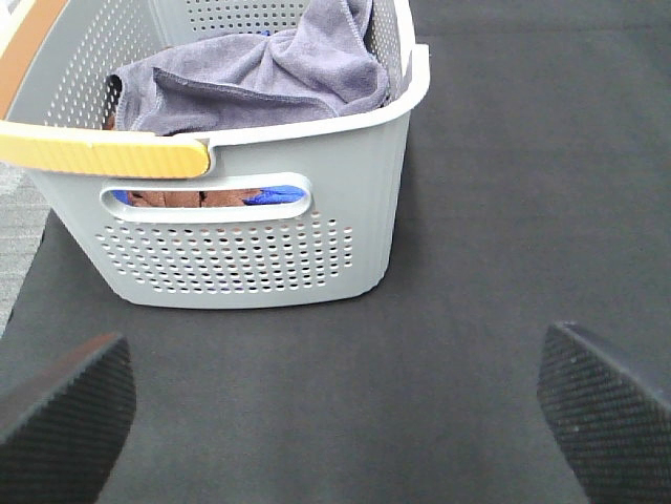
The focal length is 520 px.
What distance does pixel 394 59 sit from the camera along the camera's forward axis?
40.1cm

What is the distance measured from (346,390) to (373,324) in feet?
0.187

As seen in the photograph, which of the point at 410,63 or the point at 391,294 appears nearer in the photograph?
the point at 410,63

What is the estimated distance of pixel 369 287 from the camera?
0.417 metres

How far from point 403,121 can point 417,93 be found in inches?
0.63

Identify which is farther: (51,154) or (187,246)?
(187,246)

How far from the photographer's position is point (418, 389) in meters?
0.374

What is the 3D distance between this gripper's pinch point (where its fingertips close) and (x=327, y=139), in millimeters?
170

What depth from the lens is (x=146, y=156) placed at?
0.266m

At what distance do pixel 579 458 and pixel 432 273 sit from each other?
33.3 centimetres

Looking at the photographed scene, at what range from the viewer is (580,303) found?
412 millimetres

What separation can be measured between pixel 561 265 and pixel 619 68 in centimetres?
31.5

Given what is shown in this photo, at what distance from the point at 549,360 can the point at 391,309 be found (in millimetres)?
302

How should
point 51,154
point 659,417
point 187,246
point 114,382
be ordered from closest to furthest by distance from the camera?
point 659,417 → point 114,382 → point 51,154 → point 187,246

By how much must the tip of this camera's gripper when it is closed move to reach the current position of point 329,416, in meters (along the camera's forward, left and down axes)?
(0.242, 0.002, 0.099)

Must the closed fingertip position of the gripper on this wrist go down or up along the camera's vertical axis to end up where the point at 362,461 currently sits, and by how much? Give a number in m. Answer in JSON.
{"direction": "down", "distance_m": 0.121}

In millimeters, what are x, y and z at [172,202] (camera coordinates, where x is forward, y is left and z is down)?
(416, 129, -22)

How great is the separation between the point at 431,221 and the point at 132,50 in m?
0.341

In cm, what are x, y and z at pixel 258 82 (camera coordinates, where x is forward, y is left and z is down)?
(50.0, 7.2, -14.1)

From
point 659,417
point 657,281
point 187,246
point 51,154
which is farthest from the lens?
point 657,281

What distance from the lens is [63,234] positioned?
0.479 m

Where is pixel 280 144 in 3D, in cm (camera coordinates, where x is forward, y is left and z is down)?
(26.9, 2.8, -4.4)

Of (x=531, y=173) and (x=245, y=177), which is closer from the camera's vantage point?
(x=245, y=177)

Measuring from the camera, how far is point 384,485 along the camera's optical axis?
0.334 meters

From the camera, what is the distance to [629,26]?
0.671m

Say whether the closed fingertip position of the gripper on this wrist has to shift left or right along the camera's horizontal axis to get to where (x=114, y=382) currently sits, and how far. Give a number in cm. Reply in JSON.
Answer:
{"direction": "left", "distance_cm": 4.6}

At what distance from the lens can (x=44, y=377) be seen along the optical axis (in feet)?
0.311
